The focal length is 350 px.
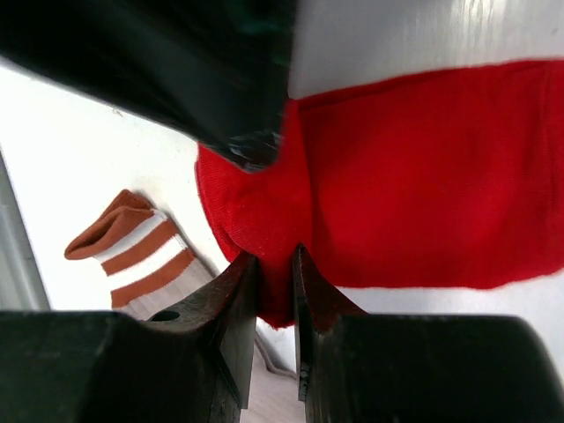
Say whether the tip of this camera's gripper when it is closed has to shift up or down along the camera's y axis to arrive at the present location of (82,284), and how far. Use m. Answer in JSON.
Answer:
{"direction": "down", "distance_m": 0.034}

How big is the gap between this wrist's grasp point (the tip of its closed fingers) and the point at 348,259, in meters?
0.031

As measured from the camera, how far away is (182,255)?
190 mm

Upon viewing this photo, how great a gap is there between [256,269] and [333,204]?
0.042 m

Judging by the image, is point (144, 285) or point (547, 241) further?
point (144, 285)

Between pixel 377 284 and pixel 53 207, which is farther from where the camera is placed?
pixel 53 207

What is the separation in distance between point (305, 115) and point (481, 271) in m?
0.094

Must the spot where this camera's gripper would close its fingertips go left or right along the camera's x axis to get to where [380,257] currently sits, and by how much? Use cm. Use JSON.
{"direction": "right", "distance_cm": 4.4}

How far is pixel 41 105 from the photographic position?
20.2cm

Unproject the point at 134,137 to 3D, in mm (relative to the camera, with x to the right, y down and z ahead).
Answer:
(-83, -38, 184)

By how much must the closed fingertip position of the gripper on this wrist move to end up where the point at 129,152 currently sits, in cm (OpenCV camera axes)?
(-8.2, -5.0, 4.0)

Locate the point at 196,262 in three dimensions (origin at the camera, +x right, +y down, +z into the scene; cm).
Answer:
(-5.0, 2.8, 18.8)

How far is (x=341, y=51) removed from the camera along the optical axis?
0.439ft

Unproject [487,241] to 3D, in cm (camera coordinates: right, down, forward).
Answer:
(7.6, 1.2, 13.1)

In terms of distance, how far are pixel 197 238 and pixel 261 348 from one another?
71 mm

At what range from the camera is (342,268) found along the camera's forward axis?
0.506ft

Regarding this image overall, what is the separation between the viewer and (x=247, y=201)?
4.83 inches

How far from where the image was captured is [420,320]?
1.33 inches

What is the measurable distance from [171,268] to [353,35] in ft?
0.486

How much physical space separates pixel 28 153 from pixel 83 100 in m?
0.067

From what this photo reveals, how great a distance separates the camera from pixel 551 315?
0.137m

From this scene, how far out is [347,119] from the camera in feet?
0.451

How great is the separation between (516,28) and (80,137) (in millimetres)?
214

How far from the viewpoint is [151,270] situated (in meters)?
0.200

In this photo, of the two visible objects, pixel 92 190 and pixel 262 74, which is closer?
pixel 262 74

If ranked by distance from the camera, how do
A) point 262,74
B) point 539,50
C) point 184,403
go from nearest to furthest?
point 184,403
point 262,74
point 539,50

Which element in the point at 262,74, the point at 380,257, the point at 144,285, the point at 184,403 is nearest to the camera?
the point at 184,403
